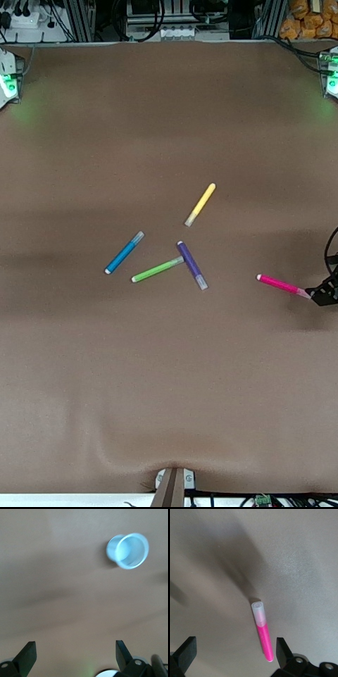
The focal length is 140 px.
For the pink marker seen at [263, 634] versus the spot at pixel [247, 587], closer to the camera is the spot at pixel [247, 587].
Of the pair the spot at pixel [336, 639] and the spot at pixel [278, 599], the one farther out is the spot at pixel [336, 639].
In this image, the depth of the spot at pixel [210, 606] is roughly 18.6 centimetres.
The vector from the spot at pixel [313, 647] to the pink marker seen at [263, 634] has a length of 11.3 centimetres.
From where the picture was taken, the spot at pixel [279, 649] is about 14.0 centimetres away.
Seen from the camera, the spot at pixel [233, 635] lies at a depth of 22.3 centimetres.
